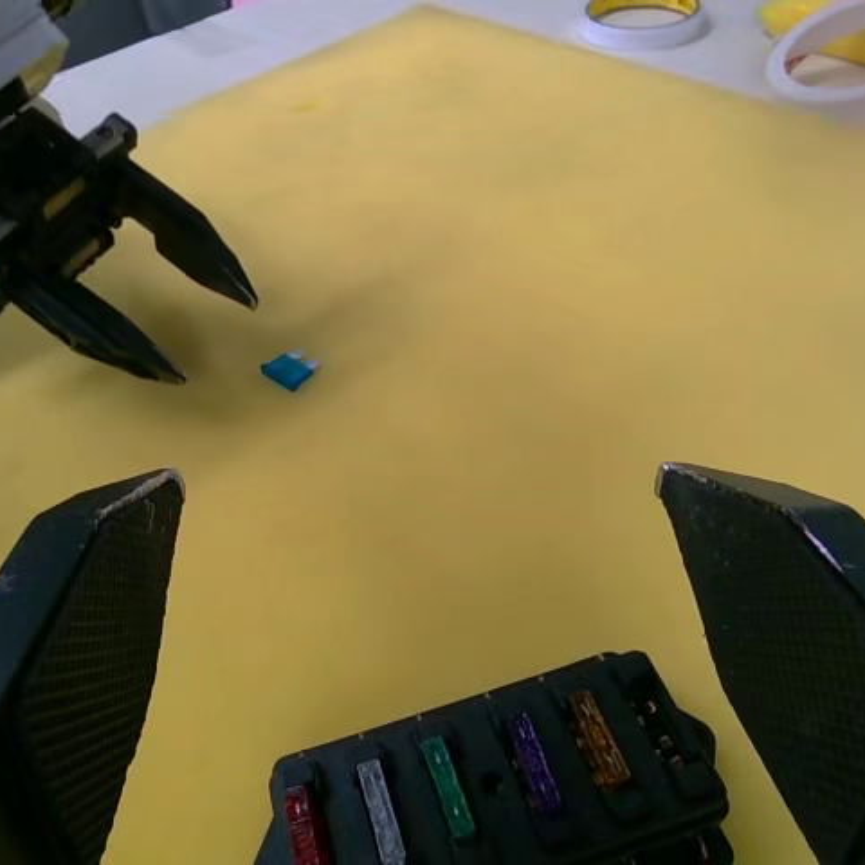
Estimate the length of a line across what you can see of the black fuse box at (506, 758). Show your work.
True span ≈ 9.2 cm
Opposite edges: (283, 758), (712, 758)
Span in pixels = 712 - 283 = 429 px
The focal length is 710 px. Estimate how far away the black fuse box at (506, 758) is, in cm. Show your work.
Distance = focal length × true span / span in pixels = 710 × 9.2 / 429 = 15.2 cm
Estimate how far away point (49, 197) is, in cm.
24.8
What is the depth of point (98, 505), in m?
0.079
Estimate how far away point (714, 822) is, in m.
0.139
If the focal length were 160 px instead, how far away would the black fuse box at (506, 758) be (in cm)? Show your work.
Distance = focal length × true span / span in pixels = 160 × 9.2 / 429 = 3.4 cm
